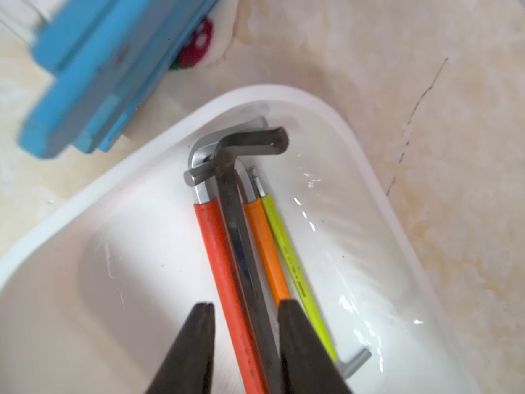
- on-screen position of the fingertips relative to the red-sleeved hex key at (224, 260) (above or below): below
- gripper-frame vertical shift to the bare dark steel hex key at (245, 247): 0.022 m down
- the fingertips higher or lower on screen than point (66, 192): lower
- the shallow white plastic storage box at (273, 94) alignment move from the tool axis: 0.011 m to the right and 0.061 m up
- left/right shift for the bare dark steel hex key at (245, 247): 0.001 m to the right
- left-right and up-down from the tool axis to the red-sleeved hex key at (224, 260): 0.011 m to the left and 0.033 m down
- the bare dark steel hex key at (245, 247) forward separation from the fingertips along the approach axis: 0.060 m
